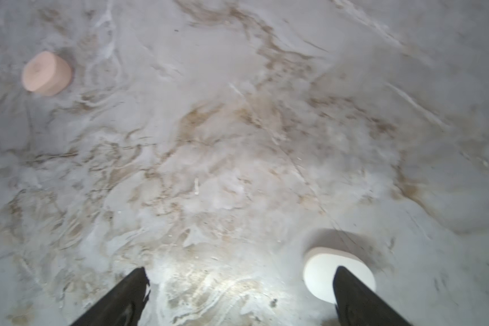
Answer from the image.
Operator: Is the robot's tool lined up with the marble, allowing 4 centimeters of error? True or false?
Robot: True
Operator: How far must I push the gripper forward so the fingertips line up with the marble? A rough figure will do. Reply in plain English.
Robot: The approach-axis offset between the TCP and the marble is 15 centimeters.
